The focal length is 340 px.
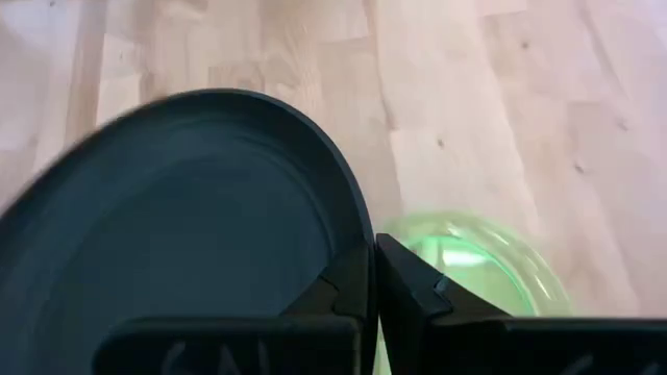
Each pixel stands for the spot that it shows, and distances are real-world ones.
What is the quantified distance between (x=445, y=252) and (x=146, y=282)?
0.18 metres

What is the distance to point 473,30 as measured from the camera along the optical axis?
28.2cm

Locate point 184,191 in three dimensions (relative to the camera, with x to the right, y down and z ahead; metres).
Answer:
(-0.068, 0.001, 0.153)

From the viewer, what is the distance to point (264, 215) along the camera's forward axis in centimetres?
14.0

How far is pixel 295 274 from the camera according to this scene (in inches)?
5.09

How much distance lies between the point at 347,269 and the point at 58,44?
354 millimetres

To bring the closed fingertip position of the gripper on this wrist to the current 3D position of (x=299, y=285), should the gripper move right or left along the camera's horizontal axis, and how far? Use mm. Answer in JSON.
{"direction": "left", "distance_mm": 24}

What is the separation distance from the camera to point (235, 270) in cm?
13.5

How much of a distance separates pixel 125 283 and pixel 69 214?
4.8cm

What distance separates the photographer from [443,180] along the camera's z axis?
0.24m

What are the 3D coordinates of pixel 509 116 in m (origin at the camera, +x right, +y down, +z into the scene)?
(0.134, -0.056, 0.259)

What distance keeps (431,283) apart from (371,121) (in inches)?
7.98

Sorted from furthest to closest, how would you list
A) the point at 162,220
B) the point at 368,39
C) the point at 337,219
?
the point at 368,39 > the point at 162,220 > the point at 337,219

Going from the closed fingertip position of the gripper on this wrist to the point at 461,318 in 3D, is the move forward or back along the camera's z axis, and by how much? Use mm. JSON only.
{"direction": "back", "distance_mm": 52}

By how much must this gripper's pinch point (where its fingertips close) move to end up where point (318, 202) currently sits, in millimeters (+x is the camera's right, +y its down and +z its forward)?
(-17, -13, 26)

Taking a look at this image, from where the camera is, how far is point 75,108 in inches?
10.71

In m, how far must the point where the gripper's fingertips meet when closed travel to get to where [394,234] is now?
0.13

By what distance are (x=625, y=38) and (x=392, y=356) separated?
340 millimetres

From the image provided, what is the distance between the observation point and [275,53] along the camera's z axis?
11.07 inches

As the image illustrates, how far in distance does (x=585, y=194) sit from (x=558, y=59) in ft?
0.37

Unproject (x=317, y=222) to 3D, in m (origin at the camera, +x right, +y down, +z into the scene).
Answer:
(-0.007, 0.013, 0.133)

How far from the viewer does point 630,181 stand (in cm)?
24.1

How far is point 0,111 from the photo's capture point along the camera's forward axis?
10.78 inches

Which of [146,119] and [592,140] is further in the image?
[592,140]

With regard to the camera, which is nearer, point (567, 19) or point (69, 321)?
point (69, 321)

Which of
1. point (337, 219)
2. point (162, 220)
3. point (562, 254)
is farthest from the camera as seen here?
point (562, 254)

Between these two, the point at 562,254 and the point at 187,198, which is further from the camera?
the point at 562,254
